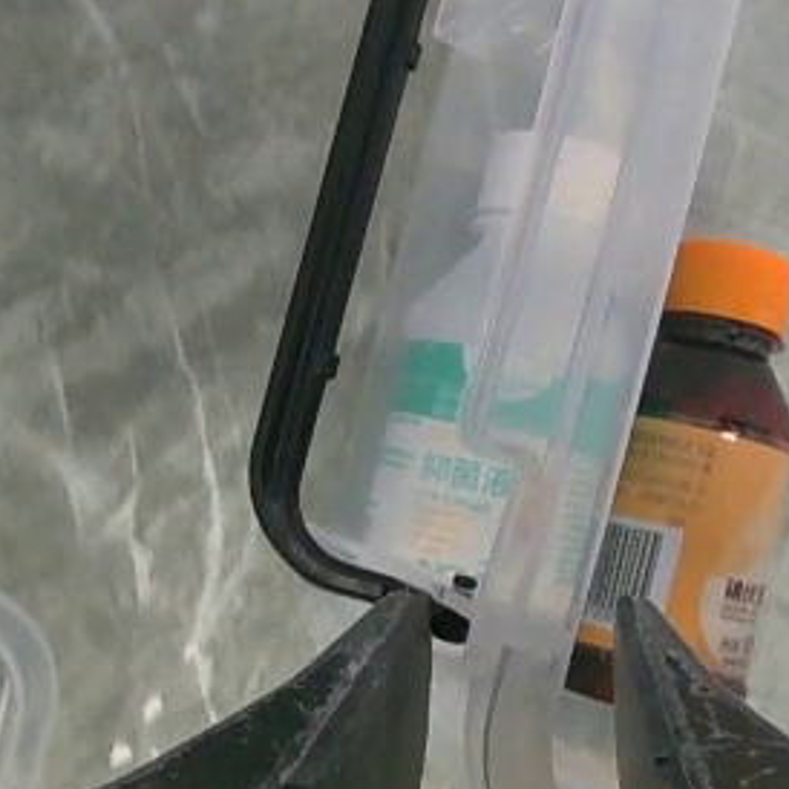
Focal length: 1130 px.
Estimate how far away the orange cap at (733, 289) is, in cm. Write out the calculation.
True size ≈ 1.6 cm
Edges: (726, 318), (745, 243)
Size in the image = √((745 - 726)² + (318 - 243)²) = 77 px
Distance = focal length × true size / size in the image = 1130 × 1.6 / 77 = 23.5 cm
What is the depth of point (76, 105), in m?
0.209
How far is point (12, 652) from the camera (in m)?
0.213
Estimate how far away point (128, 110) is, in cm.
21.4
